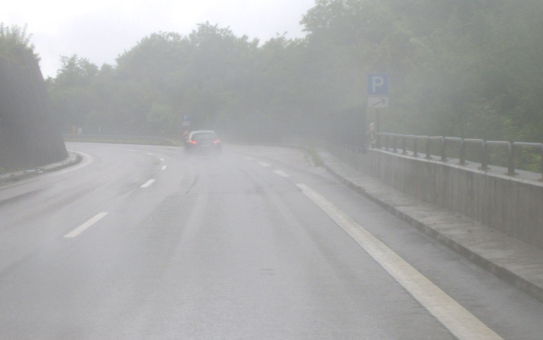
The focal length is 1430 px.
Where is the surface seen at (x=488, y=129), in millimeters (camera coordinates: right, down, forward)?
(6607, -1218, 43721)

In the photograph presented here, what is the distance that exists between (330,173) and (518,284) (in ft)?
83.6

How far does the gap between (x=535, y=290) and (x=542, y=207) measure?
327 cm

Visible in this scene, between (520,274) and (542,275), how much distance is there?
0.22 meters

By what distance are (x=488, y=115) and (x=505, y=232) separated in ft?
83.3

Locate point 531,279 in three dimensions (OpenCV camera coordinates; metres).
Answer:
(2.41, 1.01, 13.32)

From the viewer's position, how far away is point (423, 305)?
3848cm

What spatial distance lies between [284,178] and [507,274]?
2460cm

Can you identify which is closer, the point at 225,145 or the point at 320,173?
the point at 320,173

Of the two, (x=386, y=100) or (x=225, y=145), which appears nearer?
(x=386, y=100)

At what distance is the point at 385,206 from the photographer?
38371 mm

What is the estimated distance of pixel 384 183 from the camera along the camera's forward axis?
3866 cm

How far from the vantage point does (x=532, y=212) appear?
54.8 feet

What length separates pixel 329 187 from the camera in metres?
38.8

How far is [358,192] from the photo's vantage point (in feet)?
127

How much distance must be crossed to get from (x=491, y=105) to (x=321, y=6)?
7476 millimetres

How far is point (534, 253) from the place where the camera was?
1517 cm

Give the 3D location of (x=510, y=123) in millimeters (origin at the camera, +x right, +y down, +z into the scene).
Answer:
(7000, -1340, 42040)

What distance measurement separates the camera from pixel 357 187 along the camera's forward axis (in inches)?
1525

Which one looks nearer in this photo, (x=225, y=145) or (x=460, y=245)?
(x=460, y=245)

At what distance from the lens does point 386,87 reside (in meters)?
38.6
